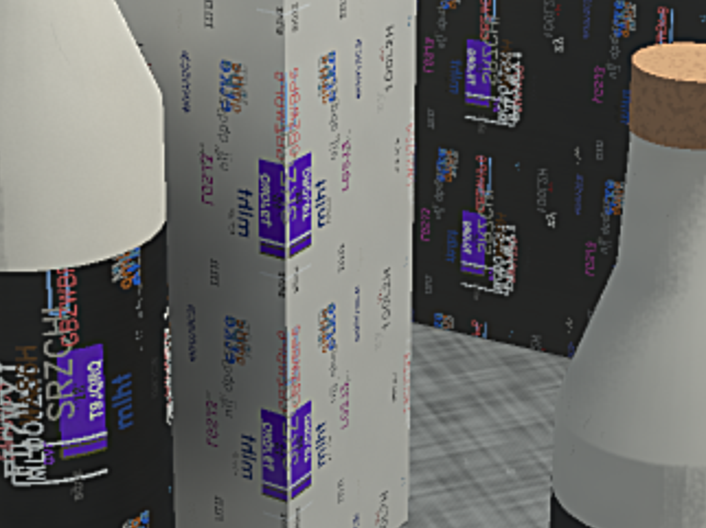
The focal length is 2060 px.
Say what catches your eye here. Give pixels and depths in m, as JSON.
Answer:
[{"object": "box", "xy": [281, 217], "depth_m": 0.629}, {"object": "bottle", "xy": [667, 467], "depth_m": 0.500}]

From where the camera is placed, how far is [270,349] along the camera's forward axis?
0.650 m

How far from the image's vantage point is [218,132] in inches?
24.87

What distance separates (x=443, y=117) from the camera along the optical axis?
849 millimetres

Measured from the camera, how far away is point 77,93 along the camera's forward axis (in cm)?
56.5

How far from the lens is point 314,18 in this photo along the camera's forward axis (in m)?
0.617

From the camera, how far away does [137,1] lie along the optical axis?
631 mm
